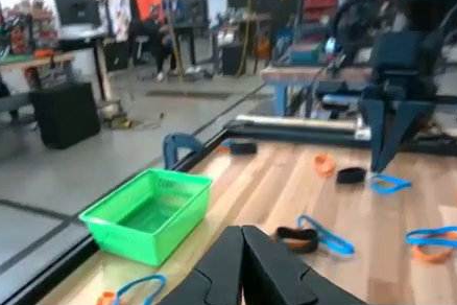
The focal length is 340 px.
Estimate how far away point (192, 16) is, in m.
4.919
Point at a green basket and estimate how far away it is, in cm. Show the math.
Location: (140, 221)
Opposite edges: (103, 250), (209, 177)
Apparent span = √((209 - 103)² + (250 - 177)²) = 129 px
Real span ≈ 16.9 cm
Depth = focal length · real span / apparent span = 340 · 16.9 / 129 = 44.5 cm
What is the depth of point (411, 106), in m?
0.347
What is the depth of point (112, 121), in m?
4.134
